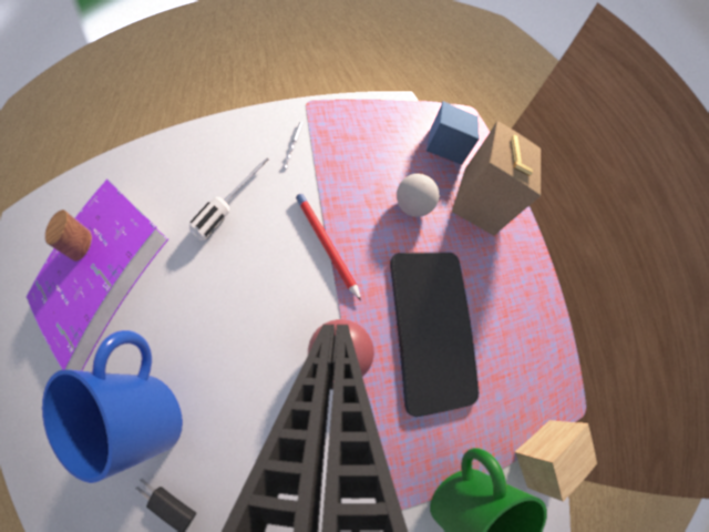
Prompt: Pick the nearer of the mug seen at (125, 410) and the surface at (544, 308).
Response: Out of the mug seen at (125, 410) and the surface at (544, 308), closest to the camera is the mug seen at (125, 410).

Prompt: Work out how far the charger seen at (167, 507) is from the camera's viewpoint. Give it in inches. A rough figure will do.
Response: The charger seen at (167, 507) has a depth from the camera of 5 in.

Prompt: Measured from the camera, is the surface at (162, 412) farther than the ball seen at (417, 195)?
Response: no

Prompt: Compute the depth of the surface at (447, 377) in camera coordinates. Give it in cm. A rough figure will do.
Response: In this image, the depth of the surface at (447, 377) is roughly 22 cm.

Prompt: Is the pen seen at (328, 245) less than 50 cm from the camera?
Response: yes

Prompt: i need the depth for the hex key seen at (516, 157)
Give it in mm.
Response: The depth of the hex key seen at (516, 157) is 215 mm.

